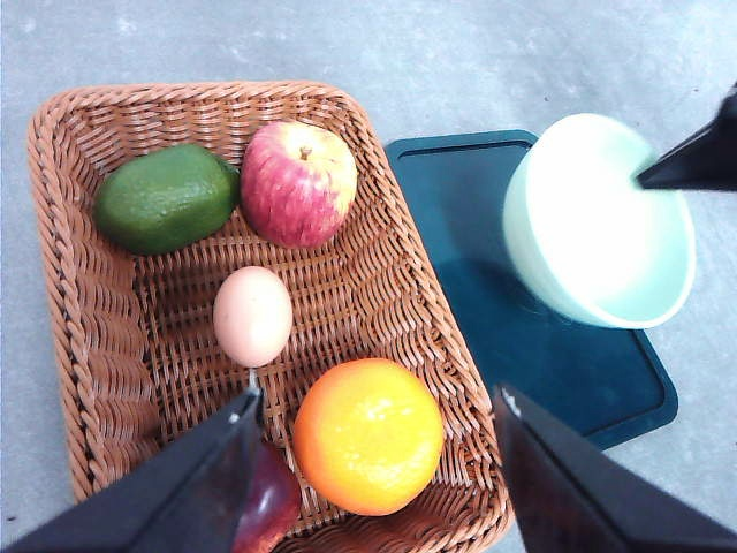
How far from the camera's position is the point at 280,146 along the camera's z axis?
302 mm

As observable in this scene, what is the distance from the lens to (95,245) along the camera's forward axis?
282 millimetres

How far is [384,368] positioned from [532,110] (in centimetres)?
34.8

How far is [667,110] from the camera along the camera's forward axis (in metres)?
0.582

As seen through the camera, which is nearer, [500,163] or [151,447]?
[151,447]

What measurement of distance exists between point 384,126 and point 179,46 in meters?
0.173

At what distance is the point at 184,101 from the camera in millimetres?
321

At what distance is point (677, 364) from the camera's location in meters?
0.423

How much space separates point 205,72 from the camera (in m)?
0.412

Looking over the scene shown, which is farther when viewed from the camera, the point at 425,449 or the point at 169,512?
the point at 425,449

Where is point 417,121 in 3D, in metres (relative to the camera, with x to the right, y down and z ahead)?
(0.030, -0.135, 0.459)

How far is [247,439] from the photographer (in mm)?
110

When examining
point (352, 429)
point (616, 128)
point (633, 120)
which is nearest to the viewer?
point (352, 429)

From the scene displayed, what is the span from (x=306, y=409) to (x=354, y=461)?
3.6 centimetres

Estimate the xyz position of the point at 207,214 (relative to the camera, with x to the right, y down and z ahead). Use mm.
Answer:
(-102, -35, 305)

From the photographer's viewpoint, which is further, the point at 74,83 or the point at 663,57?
the point at 663,57

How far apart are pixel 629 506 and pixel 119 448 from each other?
0.751 ft

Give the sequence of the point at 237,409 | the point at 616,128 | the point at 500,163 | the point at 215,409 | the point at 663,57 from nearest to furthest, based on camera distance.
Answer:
the point at 237,409 < the point at 215,409 < the point at 616,128 < the point at 500,163 < the point at 663,57

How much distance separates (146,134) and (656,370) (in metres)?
0.399

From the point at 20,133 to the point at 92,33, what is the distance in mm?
105

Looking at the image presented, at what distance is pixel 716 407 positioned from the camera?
0.415m

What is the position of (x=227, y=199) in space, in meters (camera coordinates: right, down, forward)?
(-0.093, -0.045, 0.313)

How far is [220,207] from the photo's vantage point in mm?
310
